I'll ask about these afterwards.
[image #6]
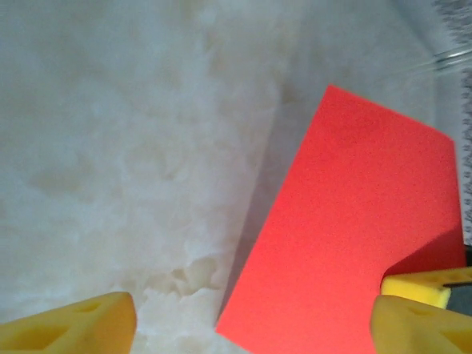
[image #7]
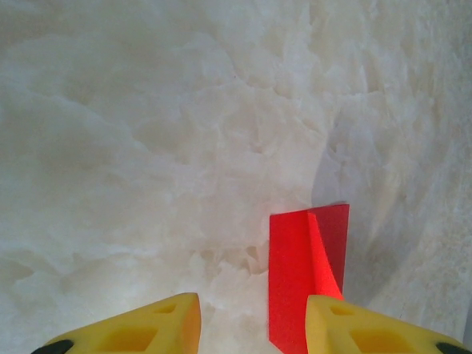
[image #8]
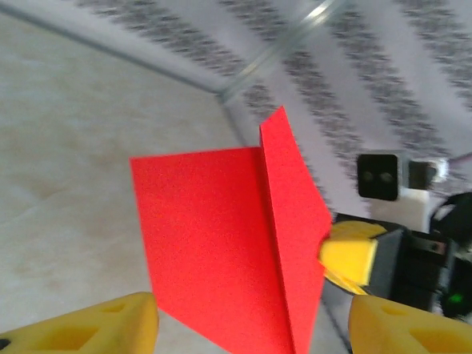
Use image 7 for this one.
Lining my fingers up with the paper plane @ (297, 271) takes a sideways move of 4 centimetres to the right.
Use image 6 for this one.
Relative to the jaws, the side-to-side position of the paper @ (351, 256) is 6 centimetres to the right.
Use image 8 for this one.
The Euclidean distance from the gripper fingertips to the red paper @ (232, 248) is 12 centimetres.
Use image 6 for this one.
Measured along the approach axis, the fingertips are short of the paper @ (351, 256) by 10 centimetres.
